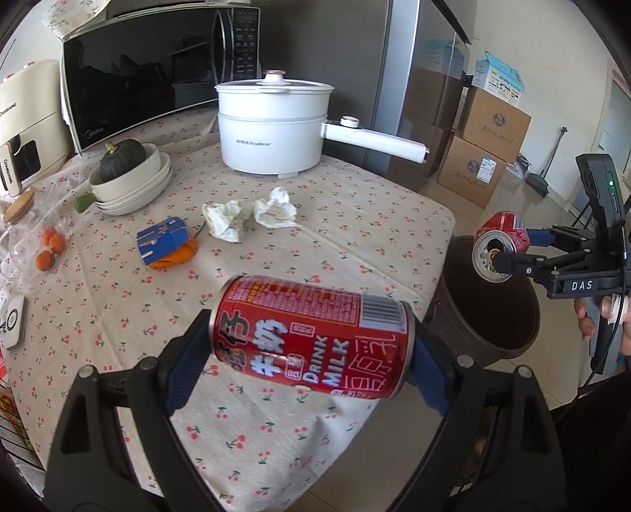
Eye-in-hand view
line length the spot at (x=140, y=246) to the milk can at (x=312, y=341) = 10 in
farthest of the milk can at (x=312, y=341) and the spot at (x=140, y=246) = the spot at (x=140, y=246)
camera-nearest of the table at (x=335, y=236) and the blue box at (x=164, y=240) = the blue box
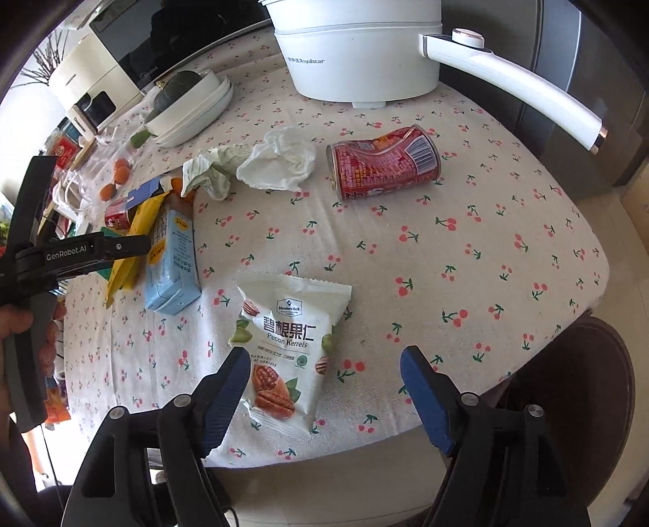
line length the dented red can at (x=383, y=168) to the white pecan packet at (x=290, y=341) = 5 in
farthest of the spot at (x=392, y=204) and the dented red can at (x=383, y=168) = the spot at (x=392, y=204)
